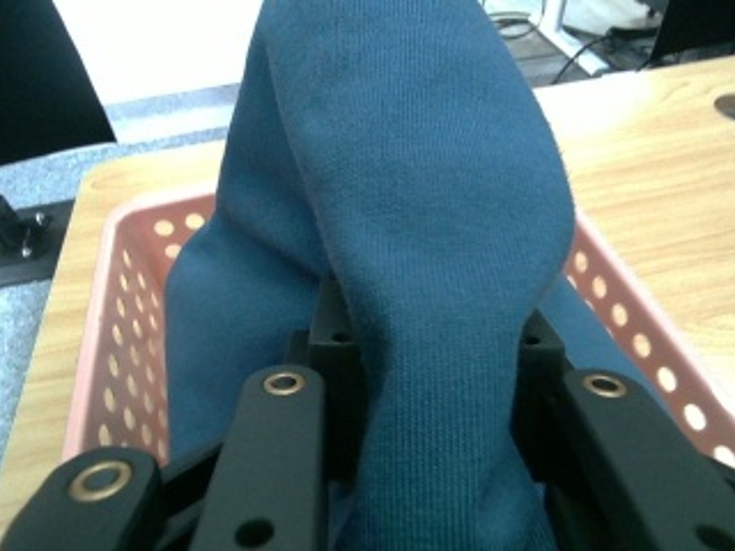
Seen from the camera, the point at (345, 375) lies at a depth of 8 cm.
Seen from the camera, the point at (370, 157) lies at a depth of 8 cm.
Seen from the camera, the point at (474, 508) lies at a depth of 7 cm.
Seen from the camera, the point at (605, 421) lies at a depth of 6 cm.
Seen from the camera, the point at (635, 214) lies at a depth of 34 cm.
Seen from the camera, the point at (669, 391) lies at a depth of 18 cm.
